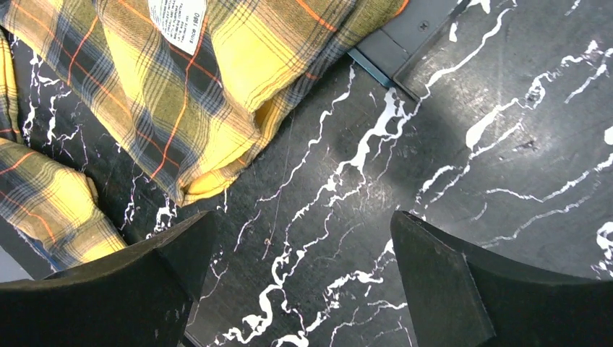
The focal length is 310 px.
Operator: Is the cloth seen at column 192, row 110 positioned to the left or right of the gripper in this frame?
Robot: Left.
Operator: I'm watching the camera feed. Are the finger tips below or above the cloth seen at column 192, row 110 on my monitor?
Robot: Below.
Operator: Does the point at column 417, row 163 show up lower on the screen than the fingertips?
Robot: No.
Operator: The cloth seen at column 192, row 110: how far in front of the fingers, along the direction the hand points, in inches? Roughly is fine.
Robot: 5 in.
